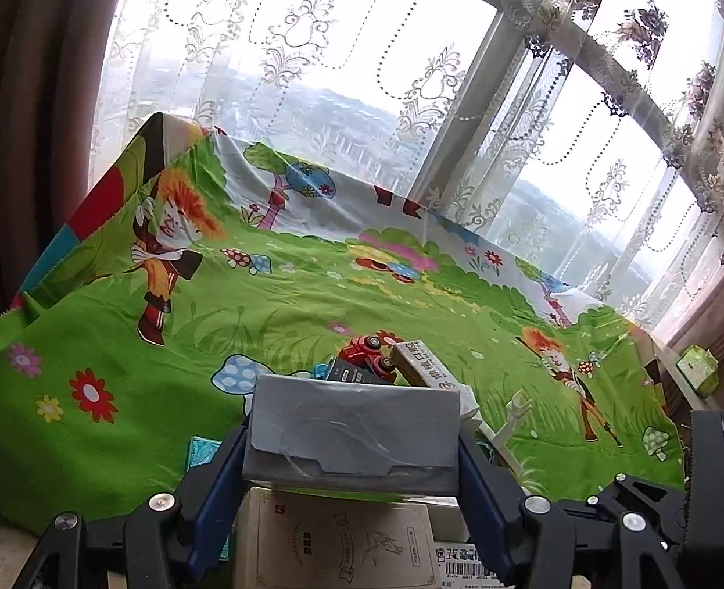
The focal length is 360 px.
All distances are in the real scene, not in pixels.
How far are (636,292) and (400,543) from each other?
0.98m

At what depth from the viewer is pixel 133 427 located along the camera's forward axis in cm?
17.3

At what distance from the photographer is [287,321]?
0.34 metres

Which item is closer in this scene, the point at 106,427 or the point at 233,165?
the point at 106,427

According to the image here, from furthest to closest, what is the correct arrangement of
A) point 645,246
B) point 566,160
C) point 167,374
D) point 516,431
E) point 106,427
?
point 645,246 > point 566,160 > point 516,431 > point 167,374 > point 106,427

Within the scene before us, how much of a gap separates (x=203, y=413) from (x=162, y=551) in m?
0.17

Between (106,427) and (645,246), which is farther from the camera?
(645,246)

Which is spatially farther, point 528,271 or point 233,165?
point 528,271

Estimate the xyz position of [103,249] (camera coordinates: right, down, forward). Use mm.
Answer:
(-225, -46, 253)

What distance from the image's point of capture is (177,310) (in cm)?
27.7

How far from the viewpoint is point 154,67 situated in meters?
0.46

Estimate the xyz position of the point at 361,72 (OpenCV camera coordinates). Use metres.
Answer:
(0.003, -0.392, 0.545)

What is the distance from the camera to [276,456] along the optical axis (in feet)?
0.30

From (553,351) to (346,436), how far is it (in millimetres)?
579

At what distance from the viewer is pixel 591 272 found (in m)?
0.76

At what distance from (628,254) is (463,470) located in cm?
91.0

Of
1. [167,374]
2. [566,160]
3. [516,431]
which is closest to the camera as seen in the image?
[167,374]

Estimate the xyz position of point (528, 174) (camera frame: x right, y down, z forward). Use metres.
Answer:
(0.350, -0.261, 0.672)

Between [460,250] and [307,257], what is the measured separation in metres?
0.35

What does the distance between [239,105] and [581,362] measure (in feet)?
2.54

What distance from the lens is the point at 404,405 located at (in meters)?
0.11

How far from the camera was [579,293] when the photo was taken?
710 mm

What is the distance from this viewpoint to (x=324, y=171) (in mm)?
626
